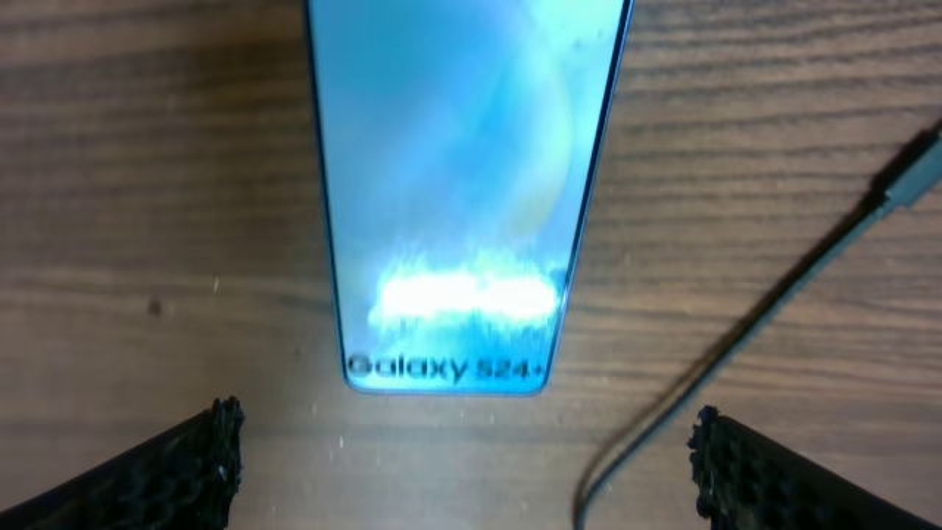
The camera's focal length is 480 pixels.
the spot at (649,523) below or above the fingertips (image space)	below
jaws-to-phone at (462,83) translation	left 0.1 centimeters / up 6.1 centimeters / forward 5.1 centimeters
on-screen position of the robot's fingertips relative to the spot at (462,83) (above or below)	below
